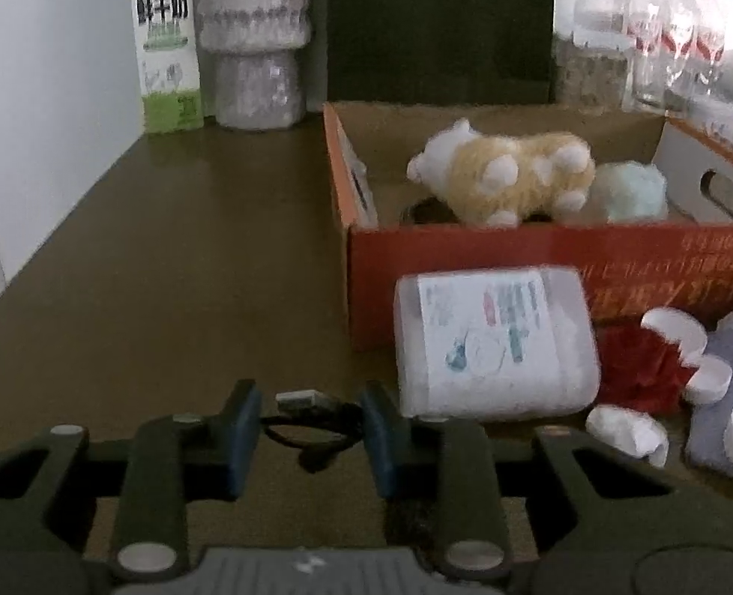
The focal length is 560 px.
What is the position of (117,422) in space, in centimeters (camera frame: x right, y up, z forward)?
(-11.7, -6.1, 24.4)

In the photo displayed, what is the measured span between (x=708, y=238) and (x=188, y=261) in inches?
12.99

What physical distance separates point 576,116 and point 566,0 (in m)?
0.309

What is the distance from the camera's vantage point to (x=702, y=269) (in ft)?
0.931

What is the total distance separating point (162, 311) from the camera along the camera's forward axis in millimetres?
321

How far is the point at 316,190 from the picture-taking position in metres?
0.470

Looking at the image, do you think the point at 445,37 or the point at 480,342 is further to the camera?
the point at 445,37

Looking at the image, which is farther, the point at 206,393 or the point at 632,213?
the point at 632,213

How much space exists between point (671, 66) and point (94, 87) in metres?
0.801

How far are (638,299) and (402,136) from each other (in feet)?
0.818

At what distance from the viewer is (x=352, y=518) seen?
209mm

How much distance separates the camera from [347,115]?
0.444 meters

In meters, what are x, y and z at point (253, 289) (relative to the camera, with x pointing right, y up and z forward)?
(-0.070, 0.005, 0.344)

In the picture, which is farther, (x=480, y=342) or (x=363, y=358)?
(x=363, y=358)

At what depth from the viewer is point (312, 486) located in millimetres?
222

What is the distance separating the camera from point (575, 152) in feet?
1.106

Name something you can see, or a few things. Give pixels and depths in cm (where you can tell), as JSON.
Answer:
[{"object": "coiled black USB cable", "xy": [310, 417]}, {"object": "vase", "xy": [254, 24], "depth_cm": 53.7}]

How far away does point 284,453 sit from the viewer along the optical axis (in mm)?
235
